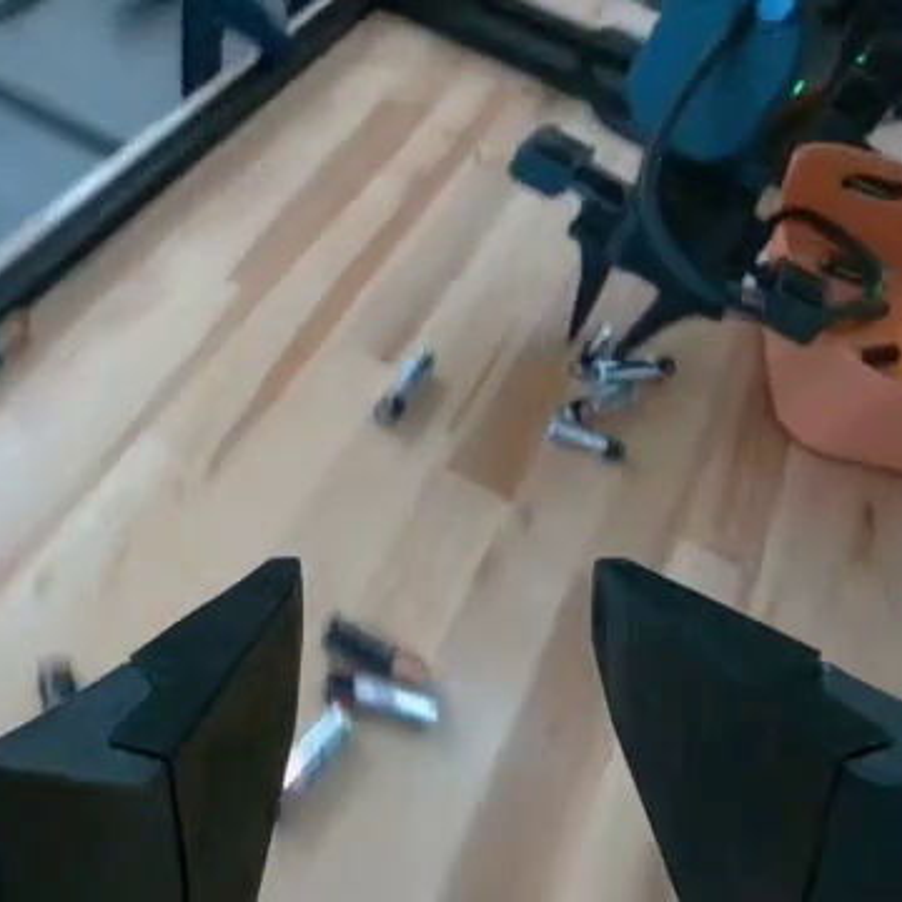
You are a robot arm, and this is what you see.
Should the operator aim the camera further left or right to frame the orange tray located at (878, 409) in the middle?
right

Splitting the photo down the middle, which half would be safe to throw away if the orange tray located at (878, 409) is needed, right or left?
left

